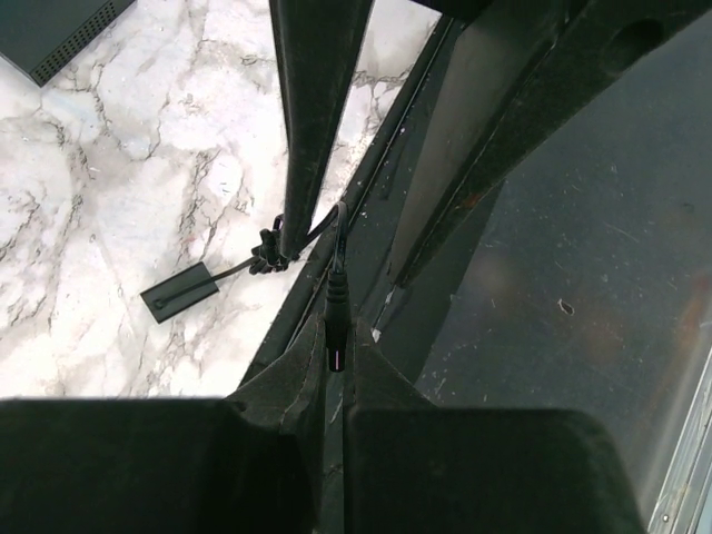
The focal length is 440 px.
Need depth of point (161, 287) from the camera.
33.0 cm
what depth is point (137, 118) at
32.9 cm
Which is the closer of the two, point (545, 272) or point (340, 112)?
point (340, 112)
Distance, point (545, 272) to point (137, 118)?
41.1 cm
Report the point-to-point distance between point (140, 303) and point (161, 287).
2.1 cm
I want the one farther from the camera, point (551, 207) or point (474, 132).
point (551, 207)
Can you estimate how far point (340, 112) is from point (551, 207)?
43.6 cm
